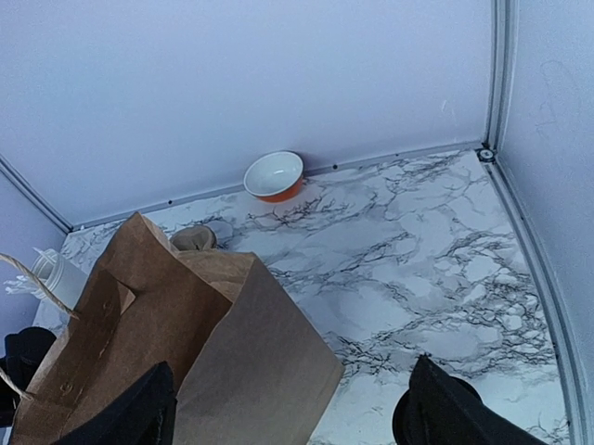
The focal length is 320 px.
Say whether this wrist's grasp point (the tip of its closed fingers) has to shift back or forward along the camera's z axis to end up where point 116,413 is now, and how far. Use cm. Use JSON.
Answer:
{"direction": "back", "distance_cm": 3.3}

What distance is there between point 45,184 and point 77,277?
0.395 m

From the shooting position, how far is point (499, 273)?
40.0 cm

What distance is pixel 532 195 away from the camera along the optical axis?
0.456m

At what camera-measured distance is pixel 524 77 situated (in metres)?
0.390

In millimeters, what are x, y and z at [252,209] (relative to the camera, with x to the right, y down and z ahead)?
(-73, -21, 637)

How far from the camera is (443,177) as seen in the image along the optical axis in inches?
21.25

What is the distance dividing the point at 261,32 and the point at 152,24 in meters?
0.188

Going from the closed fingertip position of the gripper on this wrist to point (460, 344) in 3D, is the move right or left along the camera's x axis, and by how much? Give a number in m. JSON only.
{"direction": "right", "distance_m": 0.226}

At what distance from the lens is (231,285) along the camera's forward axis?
0.214 meters

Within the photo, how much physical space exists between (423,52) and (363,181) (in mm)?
264

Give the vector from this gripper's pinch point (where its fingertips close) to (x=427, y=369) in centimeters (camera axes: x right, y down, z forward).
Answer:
(4.0, -0.7, -1.1)

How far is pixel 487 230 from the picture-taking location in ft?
1.469

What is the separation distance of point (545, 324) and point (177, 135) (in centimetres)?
72.5

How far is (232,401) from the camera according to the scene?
6.61 inches

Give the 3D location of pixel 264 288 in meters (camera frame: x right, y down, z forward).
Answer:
(-0.014, 0.039, 0.178)

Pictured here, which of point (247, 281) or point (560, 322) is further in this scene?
point (560, 322)

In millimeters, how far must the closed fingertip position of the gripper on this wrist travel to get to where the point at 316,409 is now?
290

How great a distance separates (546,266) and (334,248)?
0.366m

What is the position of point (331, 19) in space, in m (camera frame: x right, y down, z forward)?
(0.066, -0.314, 0.430)

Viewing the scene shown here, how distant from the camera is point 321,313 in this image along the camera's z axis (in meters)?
0.457

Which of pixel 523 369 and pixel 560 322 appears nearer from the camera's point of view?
pixel 523 369

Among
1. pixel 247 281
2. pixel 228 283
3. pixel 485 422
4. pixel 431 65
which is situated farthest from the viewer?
pixel 431 65

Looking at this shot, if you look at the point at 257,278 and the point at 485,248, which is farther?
the point at 485,248

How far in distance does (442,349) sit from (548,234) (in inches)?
10.83

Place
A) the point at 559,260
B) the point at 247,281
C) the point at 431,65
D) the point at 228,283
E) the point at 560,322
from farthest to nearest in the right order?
the point at 431,65 > the point at 559,260 > the point at 560,322 > the point at 228,283 > the point at 247,281

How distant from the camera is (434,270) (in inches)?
17.33
